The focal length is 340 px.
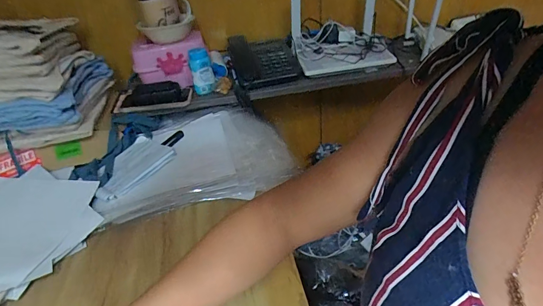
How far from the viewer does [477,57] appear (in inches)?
8.10

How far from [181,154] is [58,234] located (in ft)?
0.807

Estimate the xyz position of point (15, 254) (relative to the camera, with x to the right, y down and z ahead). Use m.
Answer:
(-0.375, 0.149, 0.496)

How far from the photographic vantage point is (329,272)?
79.8 centimetres

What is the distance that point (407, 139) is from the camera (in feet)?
0.772

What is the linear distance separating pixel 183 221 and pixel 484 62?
48.2cm

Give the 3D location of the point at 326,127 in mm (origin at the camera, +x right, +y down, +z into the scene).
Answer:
(179, -84, 1108)

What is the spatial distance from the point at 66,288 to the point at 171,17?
0.571 metres

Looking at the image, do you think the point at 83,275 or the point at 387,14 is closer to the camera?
the point at 83,275

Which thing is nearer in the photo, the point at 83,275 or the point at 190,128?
the point at 83,275

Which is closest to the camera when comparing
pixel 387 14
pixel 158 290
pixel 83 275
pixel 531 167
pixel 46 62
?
pixel 531 167

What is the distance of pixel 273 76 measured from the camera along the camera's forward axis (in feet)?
2.612

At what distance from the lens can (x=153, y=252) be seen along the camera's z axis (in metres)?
0.531

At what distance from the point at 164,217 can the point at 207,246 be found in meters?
0.248

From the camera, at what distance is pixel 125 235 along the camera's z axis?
54.0 centimetres

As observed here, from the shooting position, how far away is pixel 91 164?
0.651m

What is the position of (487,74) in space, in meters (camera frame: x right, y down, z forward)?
(0.125, -0.046, 0.197)

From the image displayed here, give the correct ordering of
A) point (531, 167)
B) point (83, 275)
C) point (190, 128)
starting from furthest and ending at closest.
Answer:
point (190, 128), point (83, 275), point (531, 167)

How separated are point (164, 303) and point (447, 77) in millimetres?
296

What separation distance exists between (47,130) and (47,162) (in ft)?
0.287

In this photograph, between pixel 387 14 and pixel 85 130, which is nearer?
pixel 85 130

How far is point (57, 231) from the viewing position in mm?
536

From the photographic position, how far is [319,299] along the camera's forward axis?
0.788 metres
